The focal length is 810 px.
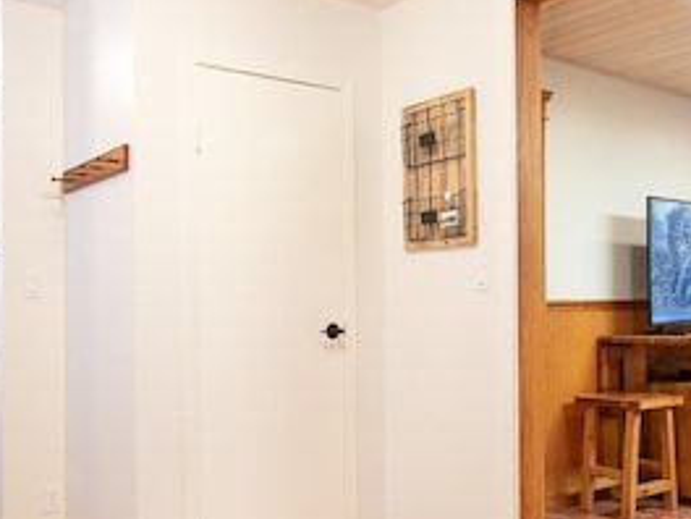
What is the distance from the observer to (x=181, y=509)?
275 cm

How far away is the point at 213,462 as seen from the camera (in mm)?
2865

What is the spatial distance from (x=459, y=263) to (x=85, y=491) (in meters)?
1.70

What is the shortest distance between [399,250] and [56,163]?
1474mm

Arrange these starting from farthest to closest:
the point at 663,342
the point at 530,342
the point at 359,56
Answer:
the point at 663,342 > the point at 359,56 > the point at 530,342

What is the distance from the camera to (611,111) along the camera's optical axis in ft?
16.0

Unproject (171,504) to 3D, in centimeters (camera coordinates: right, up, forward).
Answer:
(-61, -86, 274)

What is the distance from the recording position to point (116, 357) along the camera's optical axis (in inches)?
112

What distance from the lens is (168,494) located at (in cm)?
273

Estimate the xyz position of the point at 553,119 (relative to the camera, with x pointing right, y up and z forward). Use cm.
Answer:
(110, 73, 455)

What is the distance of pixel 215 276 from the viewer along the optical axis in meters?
2.94

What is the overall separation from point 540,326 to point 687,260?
89.6 inches

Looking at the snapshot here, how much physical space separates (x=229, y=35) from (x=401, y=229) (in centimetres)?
102

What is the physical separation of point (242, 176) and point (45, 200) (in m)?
0.90

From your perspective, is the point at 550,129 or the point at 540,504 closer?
the point at 540,504

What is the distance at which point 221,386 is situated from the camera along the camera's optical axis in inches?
115

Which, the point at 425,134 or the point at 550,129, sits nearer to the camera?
the point at 425,134

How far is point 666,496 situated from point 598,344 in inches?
34.7

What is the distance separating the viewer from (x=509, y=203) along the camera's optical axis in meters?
2.98

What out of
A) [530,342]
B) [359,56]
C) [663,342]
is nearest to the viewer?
[530,342]

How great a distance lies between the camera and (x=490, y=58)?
3.11 m

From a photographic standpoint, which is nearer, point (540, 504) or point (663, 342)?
point (540, 504)

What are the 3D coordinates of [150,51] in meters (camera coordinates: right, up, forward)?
(-0.68, 0.71, 2.86)
